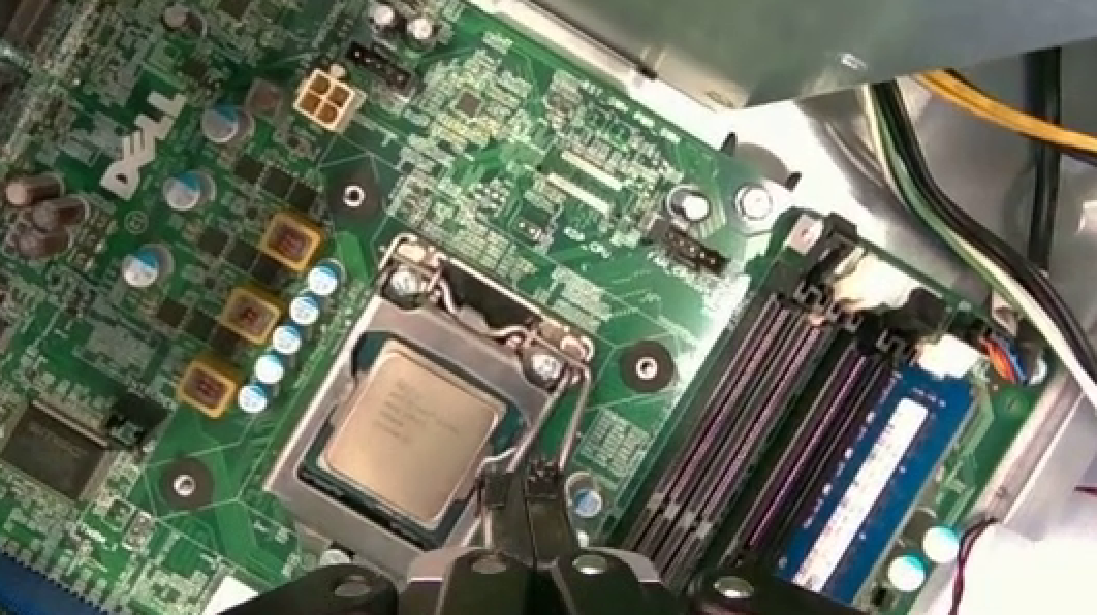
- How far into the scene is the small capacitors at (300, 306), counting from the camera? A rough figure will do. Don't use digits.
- Seventeen centimetres
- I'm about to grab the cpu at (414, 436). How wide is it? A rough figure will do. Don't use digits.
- Three centimetres
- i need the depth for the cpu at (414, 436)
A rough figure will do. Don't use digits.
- Eighteen centimetres
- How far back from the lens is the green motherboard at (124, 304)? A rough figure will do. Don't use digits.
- Eighteen centimetres
